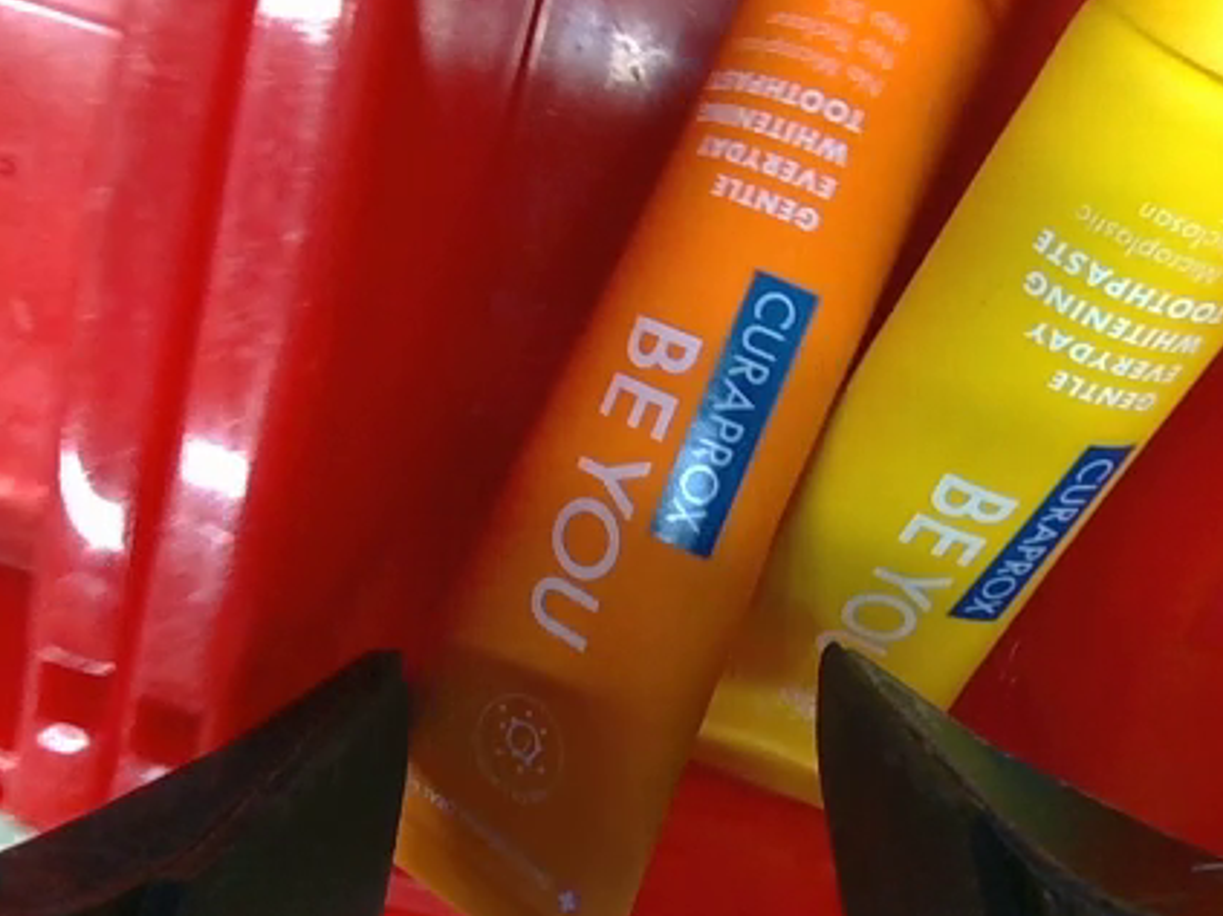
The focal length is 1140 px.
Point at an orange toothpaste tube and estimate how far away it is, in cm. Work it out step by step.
Pixel: (692, 405)
Endpoints: (591, 323), (823, 419)
Span in pixels = sqrt((823 - 591)^2 + (419 - 323)^2) = 251 px
Actual span: about 2.8 cm
Depth = focal length * actual span / span in pixels = 1140 * 2.8 / 251 = 12.7 cm
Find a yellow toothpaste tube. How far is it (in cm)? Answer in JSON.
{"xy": [1085, 319], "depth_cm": 11.0}
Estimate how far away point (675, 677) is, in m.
0.131
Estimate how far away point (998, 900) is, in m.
0.078
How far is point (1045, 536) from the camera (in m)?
0.130
